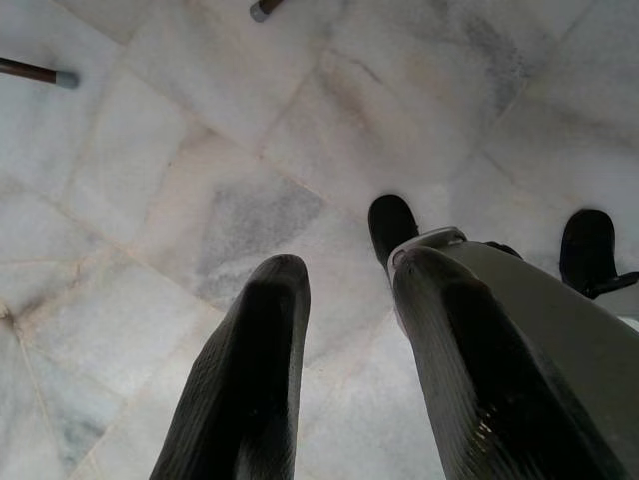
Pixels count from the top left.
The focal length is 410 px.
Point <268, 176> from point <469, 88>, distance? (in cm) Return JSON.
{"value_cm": 34.0}

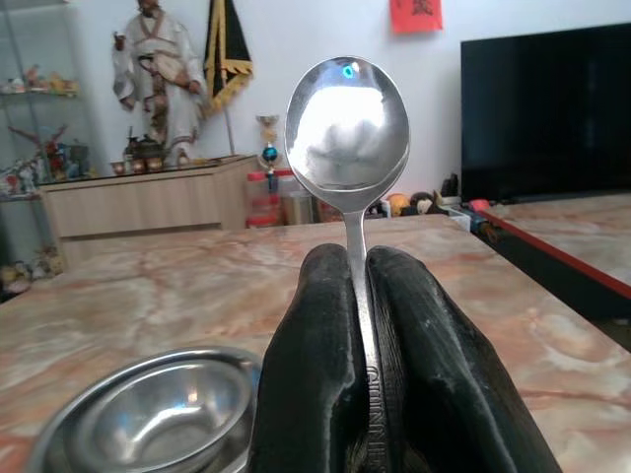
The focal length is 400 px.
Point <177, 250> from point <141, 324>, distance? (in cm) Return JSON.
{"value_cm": 38.6}

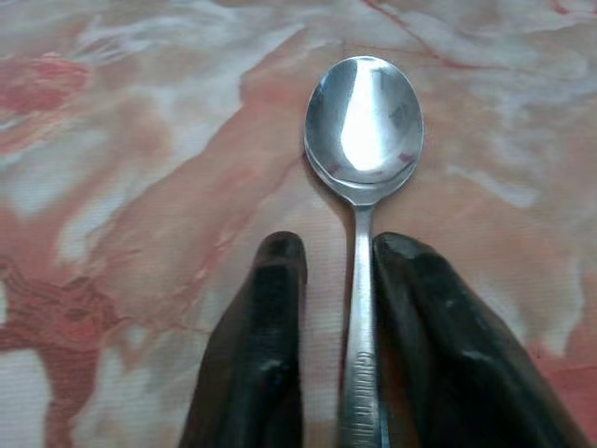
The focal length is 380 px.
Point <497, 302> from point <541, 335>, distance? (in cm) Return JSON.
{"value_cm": 1.2}

